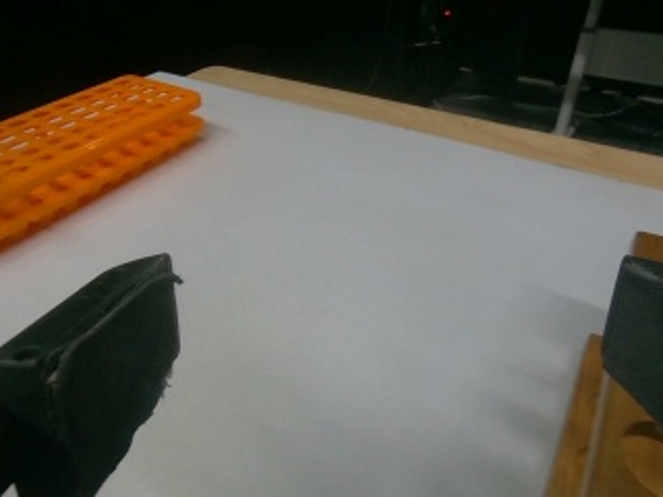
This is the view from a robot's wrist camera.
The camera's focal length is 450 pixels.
The point at (628, 307) has a depth from the camera of 79 millimeters.
The orange rack located at (61, 143) and the point at (396, 253) are 296 millimeters apart.
Between the orange rack located at (61, 143) and the point at (191, 54), the object deeper in the scene is the point at (191, 54).
